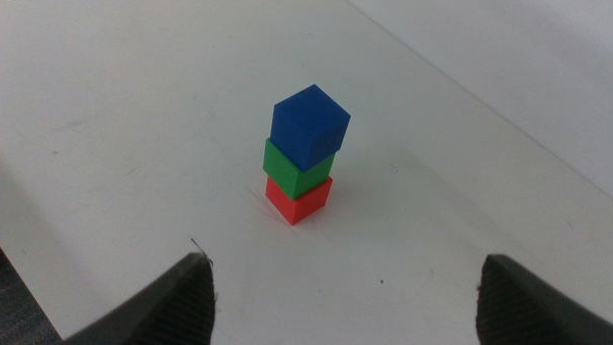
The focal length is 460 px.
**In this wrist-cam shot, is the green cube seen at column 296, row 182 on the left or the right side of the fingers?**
left

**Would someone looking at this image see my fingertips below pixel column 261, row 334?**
no

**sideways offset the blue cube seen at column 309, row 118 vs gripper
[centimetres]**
left: 1.9 centimetres

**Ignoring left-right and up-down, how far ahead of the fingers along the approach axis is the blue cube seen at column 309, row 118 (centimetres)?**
approximately 29.3 centimetres

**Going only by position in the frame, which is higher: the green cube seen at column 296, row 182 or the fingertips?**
the green cube seen at column 296, row 182

